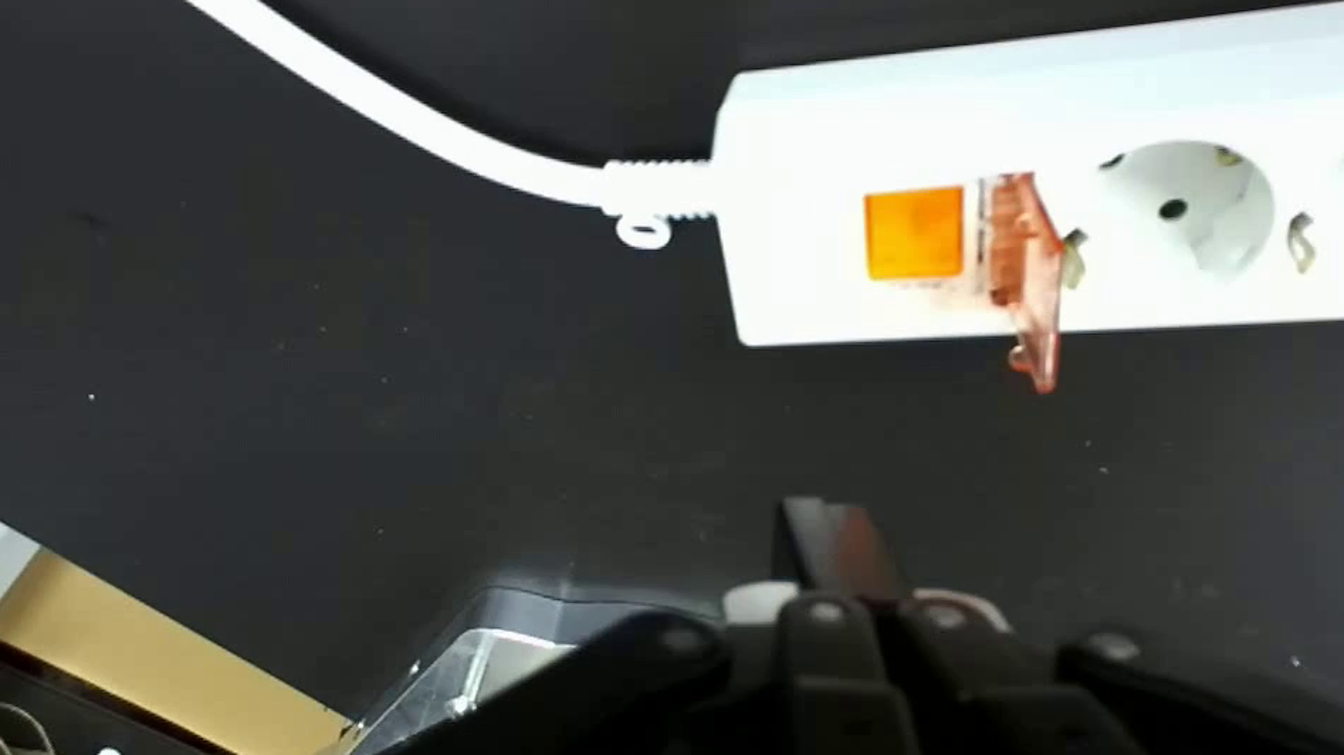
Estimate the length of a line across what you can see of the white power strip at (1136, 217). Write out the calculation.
True size ≈ 6.0 cm
Edges: (1124, 28), (1143, 327)
Apparent size = √((1143 − 1124)² + (327 − 28)²) = 300 px
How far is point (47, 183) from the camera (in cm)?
29.1
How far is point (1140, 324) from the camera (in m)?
0.22
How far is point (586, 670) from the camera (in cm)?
11.4
